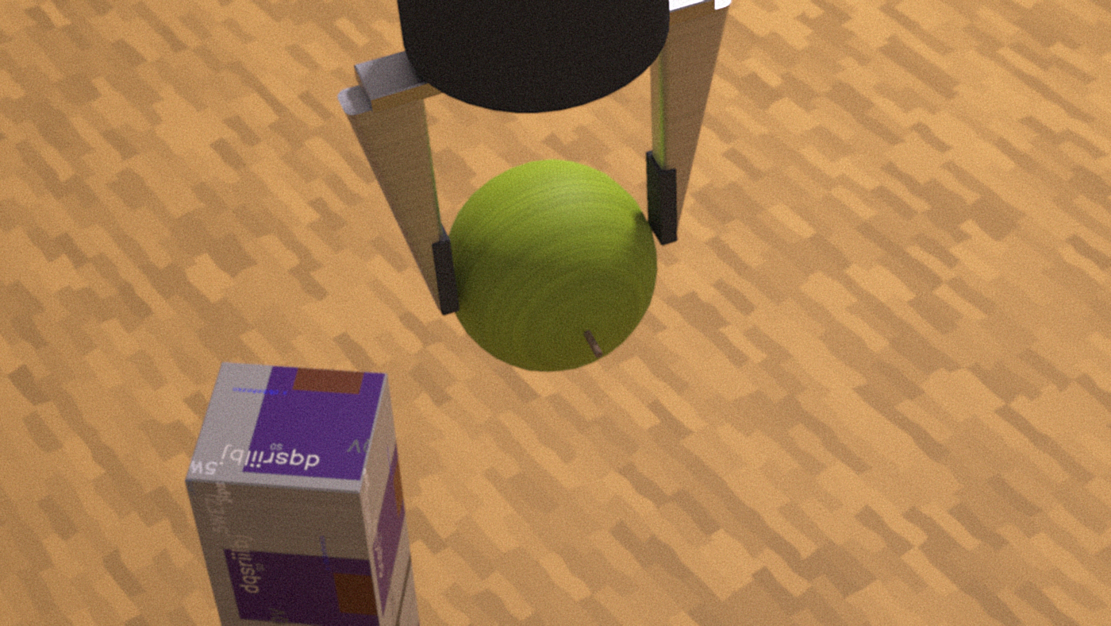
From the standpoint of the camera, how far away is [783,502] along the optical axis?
3.279 ft

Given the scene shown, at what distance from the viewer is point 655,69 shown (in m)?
0.584

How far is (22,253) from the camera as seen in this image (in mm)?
1141

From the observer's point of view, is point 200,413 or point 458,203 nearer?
point 200,413

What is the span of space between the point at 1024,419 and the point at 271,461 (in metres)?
0.443

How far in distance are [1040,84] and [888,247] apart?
18.3 cm

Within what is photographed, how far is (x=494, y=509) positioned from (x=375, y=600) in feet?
0.620

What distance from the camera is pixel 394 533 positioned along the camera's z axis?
854 mm

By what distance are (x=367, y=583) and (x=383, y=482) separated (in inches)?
1.67

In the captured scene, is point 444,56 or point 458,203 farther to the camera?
point 458,203

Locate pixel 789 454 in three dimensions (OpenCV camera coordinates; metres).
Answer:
(0.123, 0.074, 1.021)

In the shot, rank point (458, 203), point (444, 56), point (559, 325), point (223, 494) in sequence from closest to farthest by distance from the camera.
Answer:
1. point (444, 56)
2. point (559, 325)
3. point (223, 494)
4. point (458, 203)

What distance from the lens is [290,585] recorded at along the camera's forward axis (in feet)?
2.681

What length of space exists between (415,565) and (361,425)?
0.667 feet

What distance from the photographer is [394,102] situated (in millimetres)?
545

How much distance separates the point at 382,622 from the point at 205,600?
0.161m

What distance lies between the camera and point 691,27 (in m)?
0.571

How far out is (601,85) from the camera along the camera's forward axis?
0.529 metres

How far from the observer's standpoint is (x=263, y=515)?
78.4 centimetres

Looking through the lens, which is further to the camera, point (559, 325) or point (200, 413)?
point (200, 413)

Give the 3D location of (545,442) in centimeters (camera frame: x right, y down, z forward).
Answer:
(-0.5, 6.8, 103.1)

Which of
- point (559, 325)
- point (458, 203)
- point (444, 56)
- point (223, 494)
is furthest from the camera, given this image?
point (458, 203)

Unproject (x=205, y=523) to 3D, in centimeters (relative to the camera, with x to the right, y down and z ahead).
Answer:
(-14.2, 8.5, 79.2)
